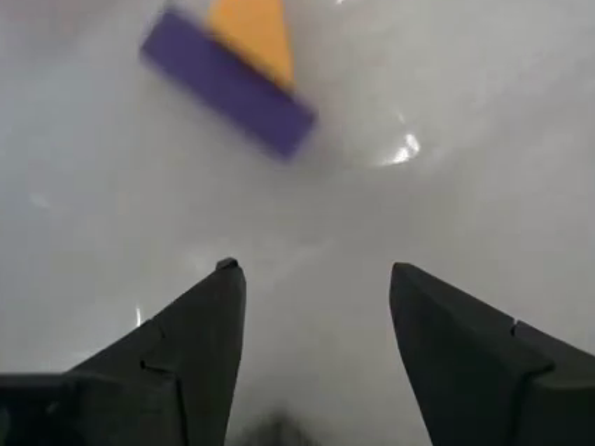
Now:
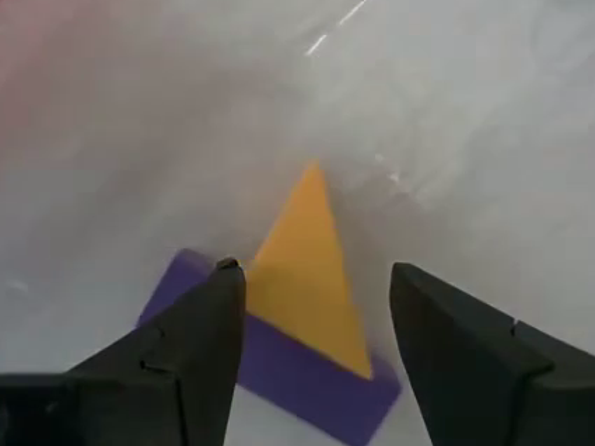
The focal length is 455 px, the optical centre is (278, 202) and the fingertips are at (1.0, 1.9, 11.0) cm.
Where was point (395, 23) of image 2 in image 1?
out of view
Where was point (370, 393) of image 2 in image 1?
[292, 113]
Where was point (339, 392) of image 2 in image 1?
[270, 108]
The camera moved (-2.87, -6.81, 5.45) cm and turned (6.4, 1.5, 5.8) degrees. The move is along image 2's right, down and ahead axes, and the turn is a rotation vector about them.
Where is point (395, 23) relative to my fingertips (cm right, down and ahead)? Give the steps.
Same point in image 1: out of view, so can't triangulate
Estimated depth ≈ 14.0 cm
Right of the camera = (x - centre x) * depth / focal length = (395 - 278) * 14.0 / 455 = 3.6 cm
Down from the camera = (y - centre y) * depth / focal length = (23 - 202) * 14.0 / 455 = -5.5 cm
Offset = (right, down, depth) - fingertips = (3.6, -5.5, 14.0) - (1.0, 1.9, 11.0) = (2.6, -7.4, 3.0) cm
Between the fingers? no
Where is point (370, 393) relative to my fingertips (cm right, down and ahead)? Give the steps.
Same point in image 1: (292, 113)
Lens distortion: small
Without the rotation = (292, 113) rotated by (-6.4, -1.5, -5.8) degrees = (274, 164)
Shift in y = 164 - 393 = -229 px
Pixels from centre = 164 - 202 = -38 px
Depth = (focal length * move down - pixels from centre * move ahead) / shift = (455 * (-6.81) - (-38) * 5.45) / (-229) = (-3098.55 - (-207.1)) / (-229) = -2891.45 / (-229) = 12.6 cm
Right of the camera = (x - centre x) * depth / focal length = (370 - 278) * 12.6 / 455 = 2.5 cm
Down from the camera = (y - centre y) * depth / focal length = (393 - 202) * 12.6 / 455 = 5.3 cm
Offset = (right, down, depth) - fingertips = (2.5, 5.3, 12.6) - (1.0, 1.9, 11.0) = (1.5, 3.4, 1.6) cm
Between the fingers? no
